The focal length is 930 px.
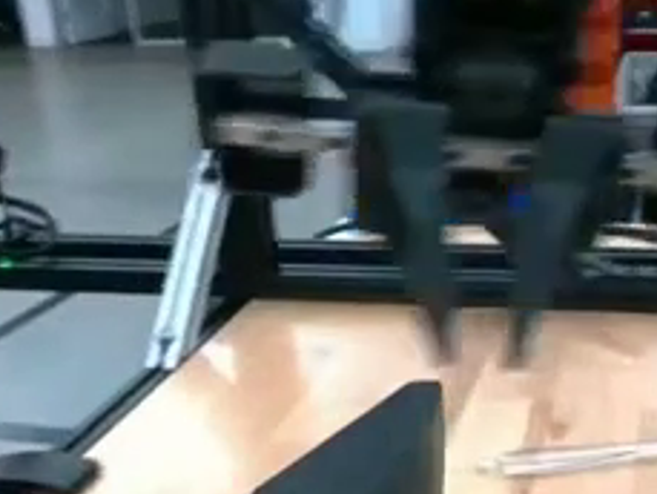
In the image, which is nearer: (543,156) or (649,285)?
(543,156)

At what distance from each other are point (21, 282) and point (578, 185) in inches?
22.82

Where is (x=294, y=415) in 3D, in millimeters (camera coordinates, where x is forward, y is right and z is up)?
(516, -16, -91)

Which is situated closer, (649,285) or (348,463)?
(348,463)

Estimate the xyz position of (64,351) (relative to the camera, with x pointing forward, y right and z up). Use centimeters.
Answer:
(266.3, -68.5, -28.1)

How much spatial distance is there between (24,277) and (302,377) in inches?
11.80

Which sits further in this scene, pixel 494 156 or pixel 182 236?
pixel 182 236

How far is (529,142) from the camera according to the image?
29.8 centimetres

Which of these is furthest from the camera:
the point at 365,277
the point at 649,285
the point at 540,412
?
the point at 365,277

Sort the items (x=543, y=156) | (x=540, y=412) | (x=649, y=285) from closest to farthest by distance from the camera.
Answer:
(x=543, y=156), (x=540, y=412), (x=649, y=285)

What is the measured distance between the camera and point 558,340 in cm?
56.7

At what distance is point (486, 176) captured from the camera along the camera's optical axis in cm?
30.7

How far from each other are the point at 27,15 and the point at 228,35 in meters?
5.017

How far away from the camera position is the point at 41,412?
234.3 cm

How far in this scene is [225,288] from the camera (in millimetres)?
677

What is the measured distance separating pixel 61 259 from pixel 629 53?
6.205 ft

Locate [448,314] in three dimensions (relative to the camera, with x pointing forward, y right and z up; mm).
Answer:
(264, 35, -19)

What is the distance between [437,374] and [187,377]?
0.489 ft

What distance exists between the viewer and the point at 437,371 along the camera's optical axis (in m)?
0.544

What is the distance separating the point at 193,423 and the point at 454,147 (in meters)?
0.278

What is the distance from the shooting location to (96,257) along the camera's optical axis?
29.69 inches

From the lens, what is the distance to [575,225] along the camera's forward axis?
0.280 m

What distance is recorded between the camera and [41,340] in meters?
2.773
